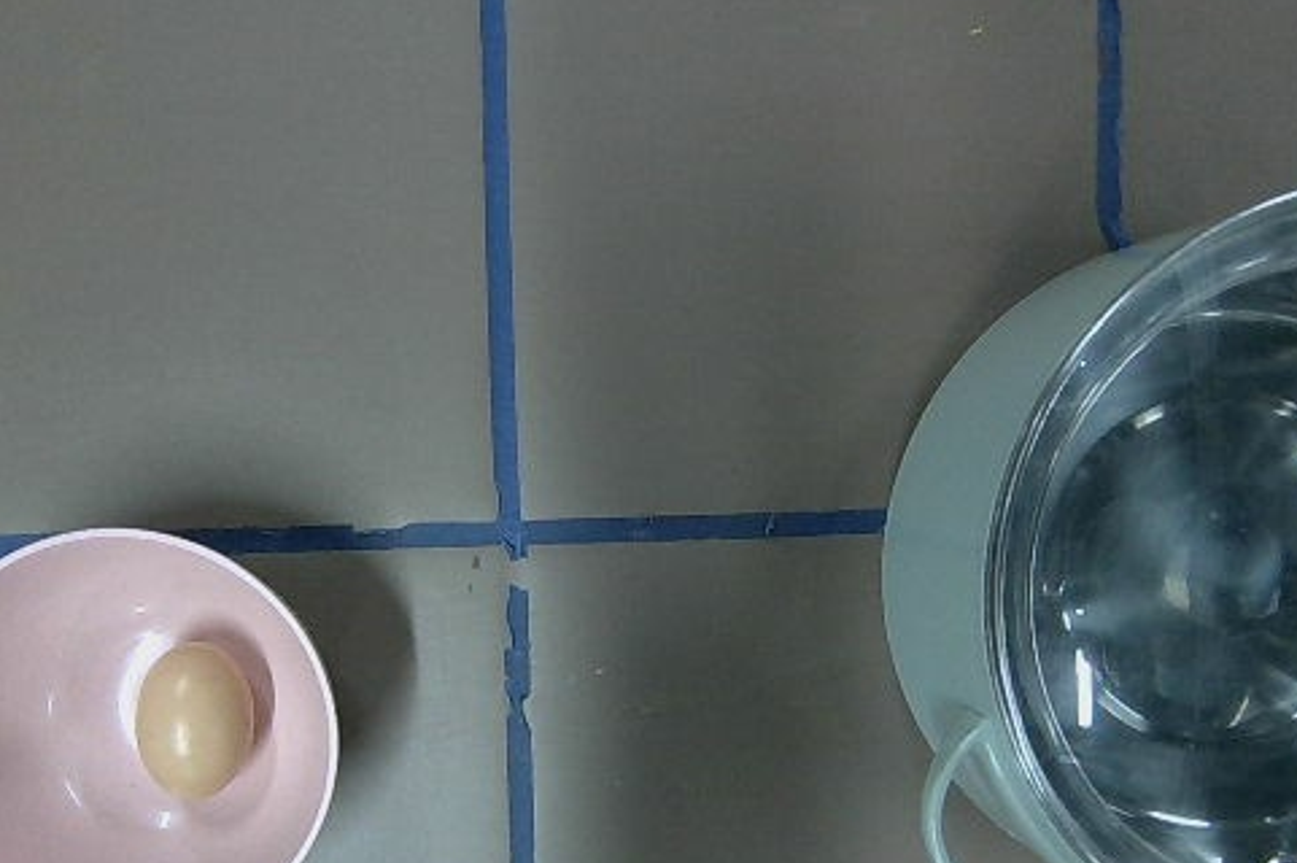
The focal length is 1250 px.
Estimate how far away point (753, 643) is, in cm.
50.4
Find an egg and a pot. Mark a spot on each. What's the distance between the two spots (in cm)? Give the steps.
Egg: at (198, 699), depth ≈ 46.3 cm
Pot: at (1174, 543), depth ≈ 46.7 cm
Gap across the image ≈ 36.9 cm
Depth gap = 46.7 − 46.3 = 0.4 cm
Straight-line distance = √(gap across the image² + depth gap²) = √(36.9² + 0.4²) = 36.9 cm
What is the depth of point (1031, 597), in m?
0.377
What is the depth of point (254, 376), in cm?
49.2
